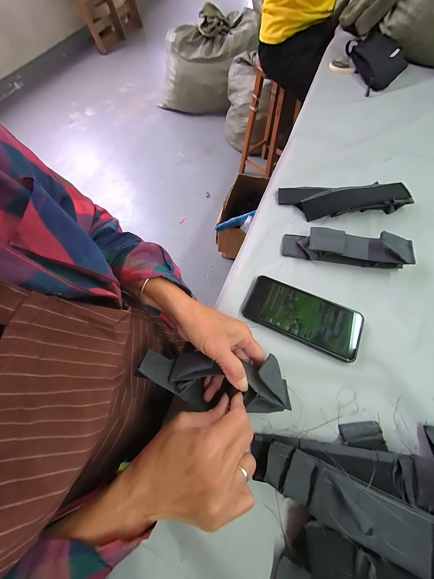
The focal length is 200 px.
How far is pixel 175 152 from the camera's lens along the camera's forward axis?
5.435 ft

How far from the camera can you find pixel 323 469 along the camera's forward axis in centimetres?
20.5

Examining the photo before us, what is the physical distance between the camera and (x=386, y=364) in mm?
268

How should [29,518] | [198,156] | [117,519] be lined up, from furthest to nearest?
[198,156] → [117,519] → [29,518]

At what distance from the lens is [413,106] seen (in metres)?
0.505

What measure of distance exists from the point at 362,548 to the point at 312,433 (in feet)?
0.290

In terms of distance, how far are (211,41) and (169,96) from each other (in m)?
0.503

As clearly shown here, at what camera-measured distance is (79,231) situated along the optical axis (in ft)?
0.603

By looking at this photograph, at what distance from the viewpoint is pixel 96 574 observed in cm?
15.6

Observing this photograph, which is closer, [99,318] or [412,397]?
[99,318]

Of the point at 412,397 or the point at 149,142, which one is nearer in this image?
the point at 412,397

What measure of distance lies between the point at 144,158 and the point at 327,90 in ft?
4.991

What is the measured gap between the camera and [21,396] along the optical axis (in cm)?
13.3

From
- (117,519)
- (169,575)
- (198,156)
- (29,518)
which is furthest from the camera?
(198,156)

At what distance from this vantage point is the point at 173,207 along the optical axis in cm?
143.5

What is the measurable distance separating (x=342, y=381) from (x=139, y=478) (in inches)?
9.92

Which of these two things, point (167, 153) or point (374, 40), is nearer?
point (374, 40)

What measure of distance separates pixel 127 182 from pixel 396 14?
1.568 metres

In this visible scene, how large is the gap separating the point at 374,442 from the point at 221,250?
0.979 metres

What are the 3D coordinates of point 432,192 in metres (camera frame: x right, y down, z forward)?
(0.460, -0.206, 0.427)

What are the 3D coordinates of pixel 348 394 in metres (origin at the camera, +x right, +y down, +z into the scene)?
(0.170, 0.135, 0.258)

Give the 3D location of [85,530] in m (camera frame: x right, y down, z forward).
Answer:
(-0.106, 0.195, 0.161)

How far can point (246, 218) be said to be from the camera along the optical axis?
3.007 ft
